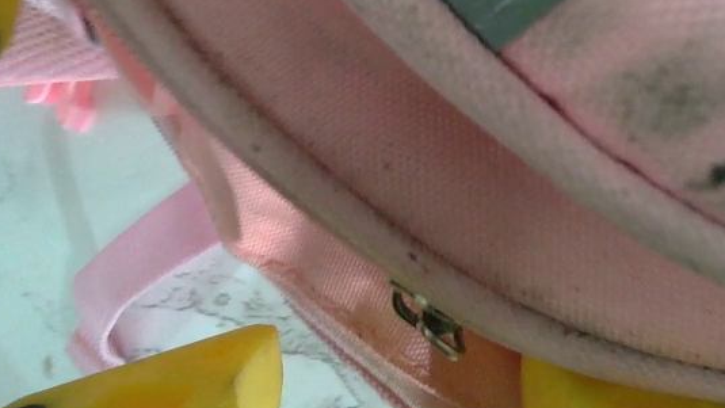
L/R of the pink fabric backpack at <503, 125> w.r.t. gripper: right
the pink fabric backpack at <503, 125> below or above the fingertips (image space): above
